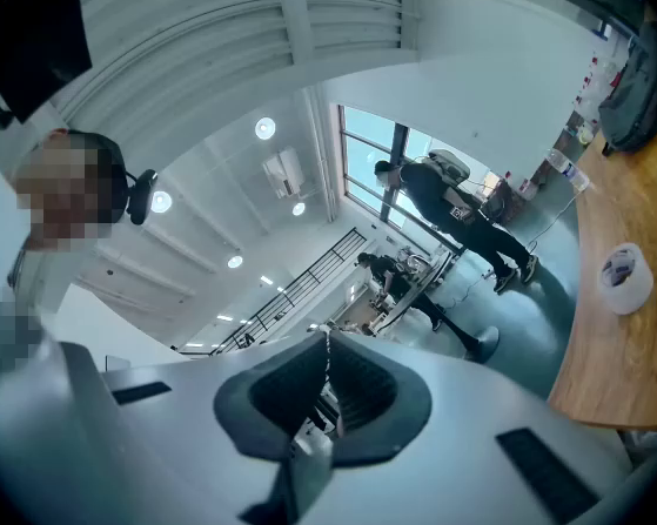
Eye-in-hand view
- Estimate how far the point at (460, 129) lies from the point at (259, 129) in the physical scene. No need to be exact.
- about 4.2 m
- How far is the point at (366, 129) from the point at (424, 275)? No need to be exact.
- about 4.2 m
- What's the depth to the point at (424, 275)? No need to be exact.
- about 1.4 m
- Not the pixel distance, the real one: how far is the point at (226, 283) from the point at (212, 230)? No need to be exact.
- about 2.4 m
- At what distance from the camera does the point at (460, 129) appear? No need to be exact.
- about 1.9 m
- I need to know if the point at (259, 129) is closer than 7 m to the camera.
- yes
